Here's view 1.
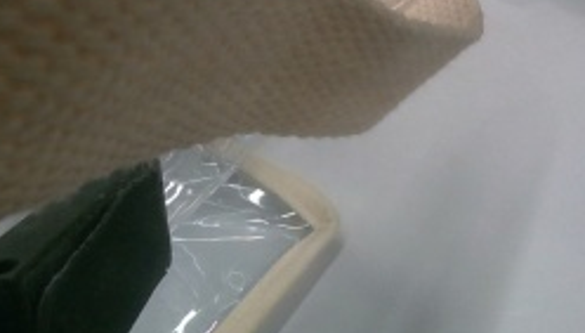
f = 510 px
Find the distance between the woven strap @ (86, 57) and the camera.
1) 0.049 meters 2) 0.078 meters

1

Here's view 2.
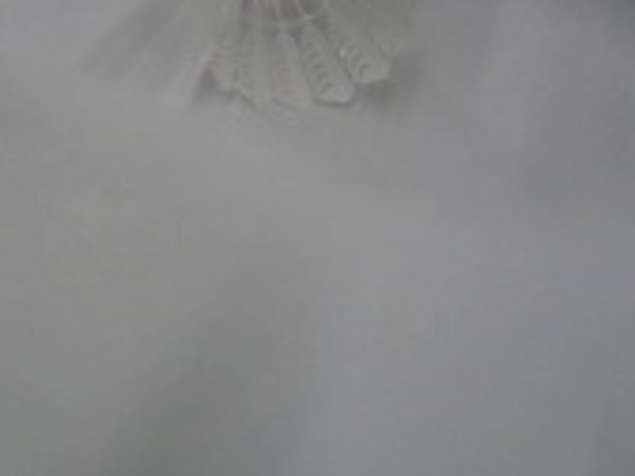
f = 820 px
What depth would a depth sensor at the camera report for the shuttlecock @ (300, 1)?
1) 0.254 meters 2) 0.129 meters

1

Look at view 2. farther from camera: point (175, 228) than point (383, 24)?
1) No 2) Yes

1

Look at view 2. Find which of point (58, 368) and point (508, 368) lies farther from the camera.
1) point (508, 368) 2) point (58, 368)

1

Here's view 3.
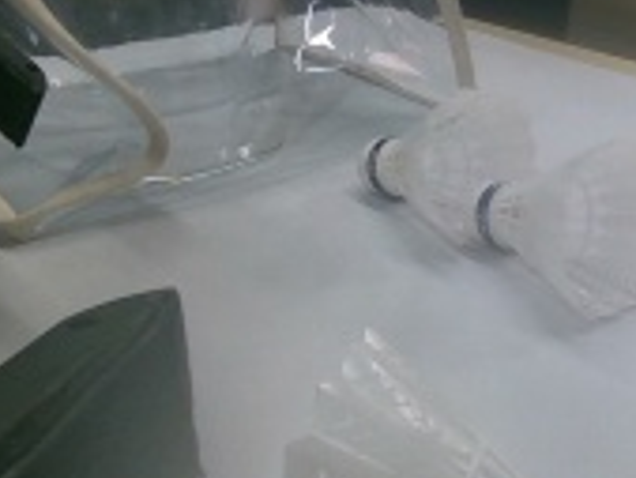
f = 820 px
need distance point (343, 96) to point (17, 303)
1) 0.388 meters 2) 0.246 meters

2

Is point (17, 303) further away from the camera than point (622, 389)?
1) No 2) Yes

2

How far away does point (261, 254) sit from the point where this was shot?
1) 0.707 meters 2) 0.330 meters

2

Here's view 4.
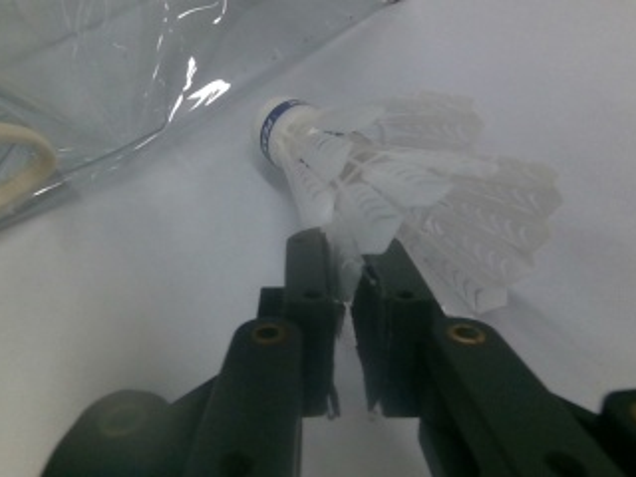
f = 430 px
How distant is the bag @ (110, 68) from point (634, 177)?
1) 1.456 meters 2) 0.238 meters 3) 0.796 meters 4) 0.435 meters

2

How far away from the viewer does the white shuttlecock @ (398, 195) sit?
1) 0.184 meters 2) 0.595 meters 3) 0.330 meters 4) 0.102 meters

4

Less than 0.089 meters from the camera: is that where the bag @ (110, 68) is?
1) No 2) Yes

1

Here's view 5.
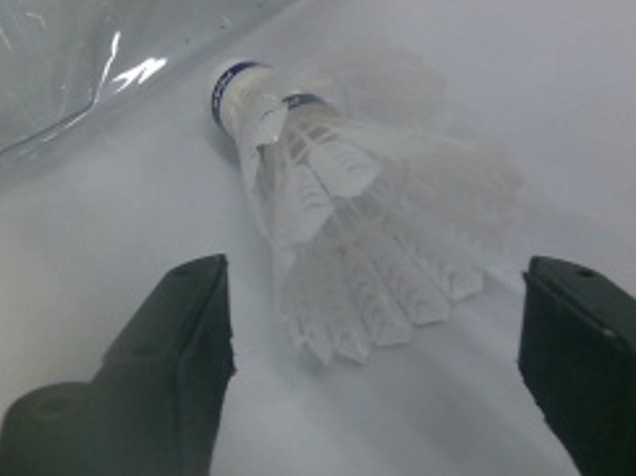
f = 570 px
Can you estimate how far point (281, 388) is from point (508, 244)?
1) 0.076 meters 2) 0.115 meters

1

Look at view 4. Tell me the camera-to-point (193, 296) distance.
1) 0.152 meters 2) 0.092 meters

1

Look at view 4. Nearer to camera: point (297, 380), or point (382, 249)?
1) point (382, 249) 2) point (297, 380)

2

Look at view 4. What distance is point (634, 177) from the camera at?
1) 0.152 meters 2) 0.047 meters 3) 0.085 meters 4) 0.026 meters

1

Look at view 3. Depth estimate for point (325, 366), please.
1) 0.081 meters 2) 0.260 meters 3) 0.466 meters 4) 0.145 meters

2

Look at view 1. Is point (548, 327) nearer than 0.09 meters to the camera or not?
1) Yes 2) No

2

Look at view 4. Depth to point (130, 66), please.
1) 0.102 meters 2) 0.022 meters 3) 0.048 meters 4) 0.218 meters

4

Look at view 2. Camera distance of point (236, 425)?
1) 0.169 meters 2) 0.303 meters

1

